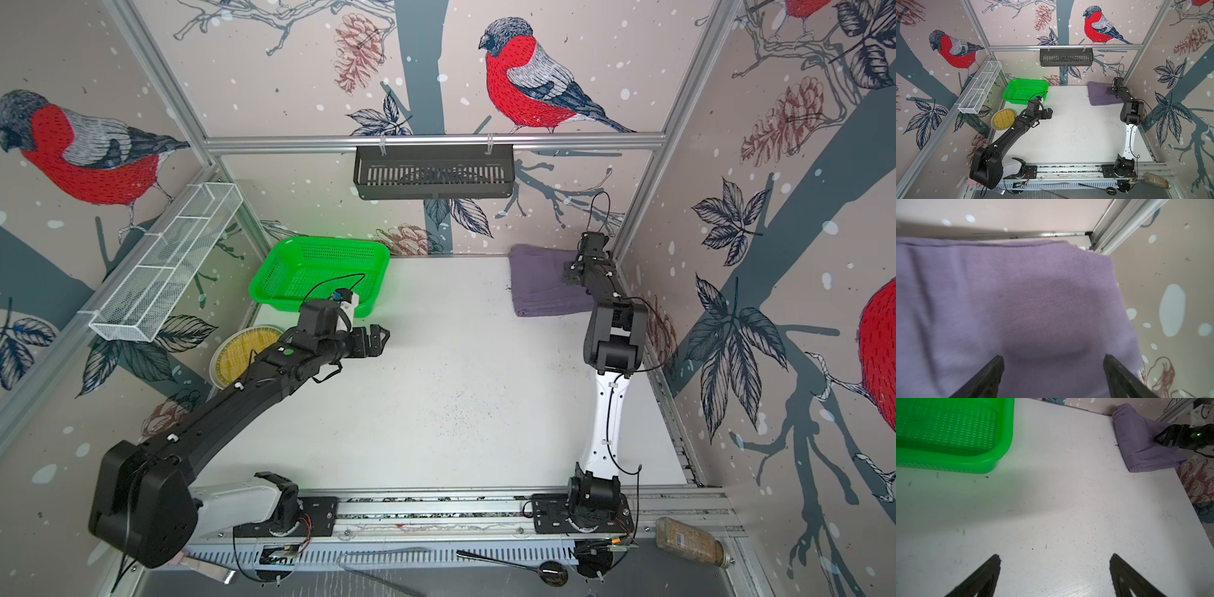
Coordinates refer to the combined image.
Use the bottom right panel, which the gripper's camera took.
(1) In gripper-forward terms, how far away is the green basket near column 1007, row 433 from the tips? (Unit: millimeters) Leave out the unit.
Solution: 144
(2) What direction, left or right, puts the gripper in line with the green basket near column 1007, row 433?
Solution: left
